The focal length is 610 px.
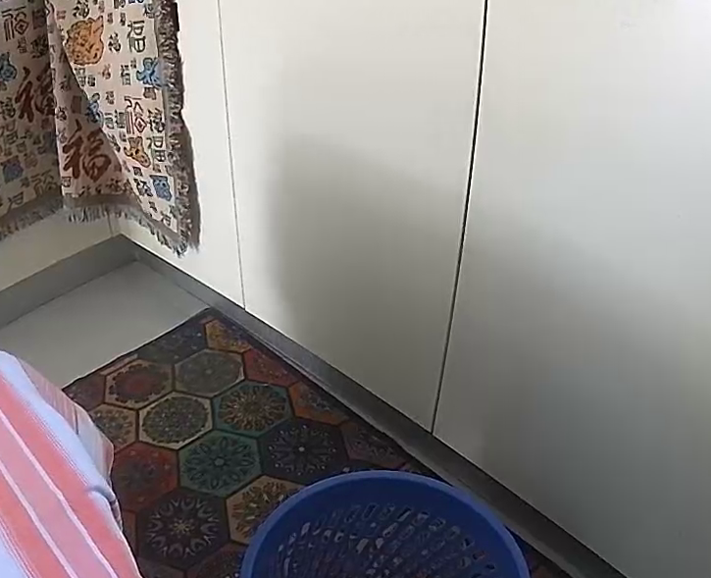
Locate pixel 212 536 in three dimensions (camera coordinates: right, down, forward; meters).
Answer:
(-0.194, 0.328, 0.743)

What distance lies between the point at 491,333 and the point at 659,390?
0.198 m

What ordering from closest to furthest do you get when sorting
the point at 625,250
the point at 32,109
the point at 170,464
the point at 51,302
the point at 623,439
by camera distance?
the point at 625,250, the point at 623,439, the point at 170,464, the point at 32,109, the point at 51,302

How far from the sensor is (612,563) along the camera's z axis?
611 mm

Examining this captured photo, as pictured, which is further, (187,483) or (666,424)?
(187,483)

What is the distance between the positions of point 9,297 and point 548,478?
1080mm

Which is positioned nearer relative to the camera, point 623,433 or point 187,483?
point 623,433

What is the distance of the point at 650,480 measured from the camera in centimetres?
54.3

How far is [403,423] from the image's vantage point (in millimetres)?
875

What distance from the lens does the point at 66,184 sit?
1.040 meters

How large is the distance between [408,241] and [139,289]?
774 millimetres

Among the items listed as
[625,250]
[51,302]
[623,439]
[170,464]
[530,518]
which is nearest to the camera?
[625,250]

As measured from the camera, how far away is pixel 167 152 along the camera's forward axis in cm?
93.4

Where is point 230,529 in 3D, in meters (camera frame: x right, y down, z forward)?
(-0.169, 0.321, 0.753)

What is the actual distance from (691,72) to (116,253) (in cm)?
120.0

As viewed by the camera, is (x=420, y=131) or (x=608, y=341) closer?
(x=608, y=341)

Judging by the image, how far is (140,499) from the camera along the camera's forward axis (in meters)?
0.788

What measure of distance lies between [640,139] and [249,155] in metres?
0.547

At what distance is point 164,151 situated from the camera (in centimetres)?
93.3

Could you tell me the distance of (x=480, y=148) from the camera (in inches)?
22.63

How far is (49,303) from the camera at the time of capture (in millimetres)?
1210

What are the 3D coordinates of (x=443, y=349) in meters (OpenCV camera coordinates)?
(0.105, 0.071, 0.715)

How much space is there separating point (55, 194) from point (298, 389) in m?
0.642
